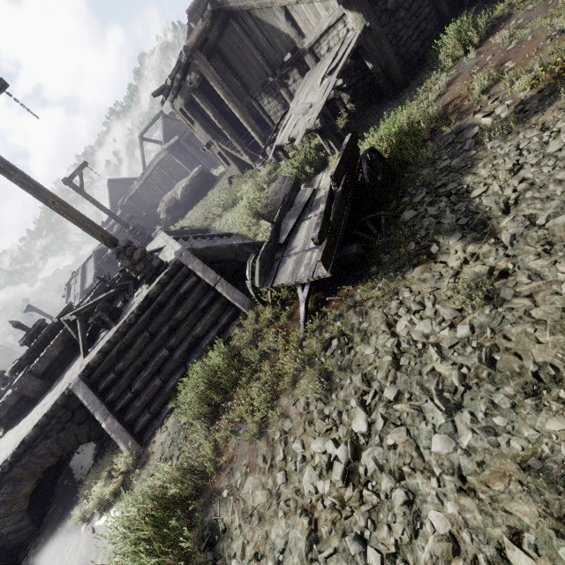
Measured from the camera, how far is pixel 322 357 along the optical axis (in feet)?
12.8

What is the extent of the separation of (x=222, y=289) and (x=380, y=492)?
4727 mm

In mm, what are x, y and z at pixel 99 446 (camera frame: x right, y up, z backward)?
(-4706, -4207, -7258)

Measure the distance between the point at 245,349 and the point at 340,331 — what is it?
1971 millimetres

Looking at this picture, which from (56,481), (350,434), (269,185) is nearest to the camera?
(350,434)

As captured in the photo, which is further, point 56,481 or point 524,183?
point 56,481

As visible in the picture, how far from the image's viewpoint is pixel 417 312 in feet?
10.9

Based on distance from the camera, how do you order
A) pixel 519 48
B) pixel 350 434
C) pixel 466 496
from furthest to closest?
pixel 519 48
pixel 350 434
pixel 466 496

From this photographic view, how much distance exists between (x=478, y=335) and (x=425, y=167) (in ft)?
11.4

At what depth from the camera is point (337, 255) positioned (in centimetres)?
425

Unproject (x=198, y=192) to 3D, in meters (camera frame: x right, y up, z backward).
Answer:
(-7.57, 8.13, -25.38)

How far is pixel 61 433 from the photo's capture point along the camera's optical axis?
639 cm

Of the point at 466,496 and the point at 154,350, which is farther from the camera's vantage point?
the point at 154,350

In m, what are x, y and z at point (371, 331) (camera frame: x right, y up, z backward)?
(1.13, -0.63, -3.61)

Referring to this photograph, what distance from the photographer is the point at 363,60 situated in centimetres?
849

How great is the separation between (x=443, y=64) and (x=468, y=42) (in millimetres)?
562

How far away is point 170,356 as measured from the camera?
20.9ft

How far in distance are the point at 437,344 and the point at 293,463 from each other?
6.75 feet

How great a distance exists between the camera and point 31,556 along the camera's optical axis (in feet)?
20.1

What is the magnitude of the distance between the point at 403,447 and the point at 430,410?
1.38 ft

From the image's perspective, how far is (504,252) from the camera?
305cm

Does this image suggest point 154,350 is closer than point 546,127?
No

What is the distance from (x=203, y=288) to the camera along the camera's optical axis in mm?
6531
